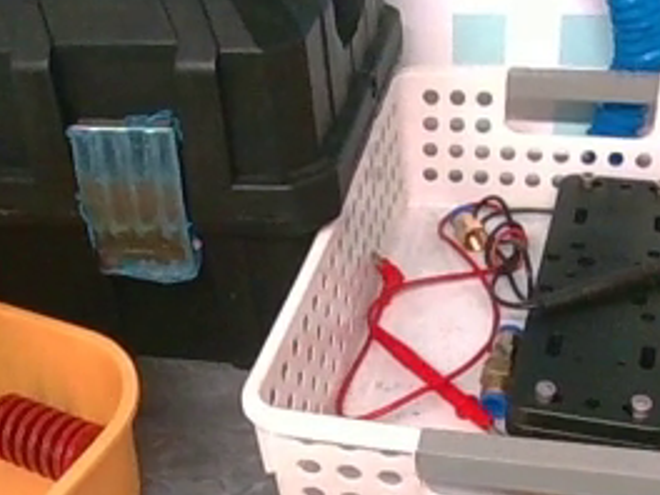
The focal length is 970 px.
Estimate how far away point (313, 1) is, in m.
0.381
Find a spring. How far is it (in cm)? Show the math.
Pixel: (26, 433)
Edges: (25, 466), (49, 406)
Apparent size = √((49 - 25)² + (466 - 406)²) = 65 px
Physical size ≈ 2.8 cm
Depth = focal length × physical size / apparent size = 970 × 2.8 / 65 = 41.8 cm
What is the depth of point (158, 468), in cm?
42.8
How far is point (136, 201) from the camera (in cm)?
40.1
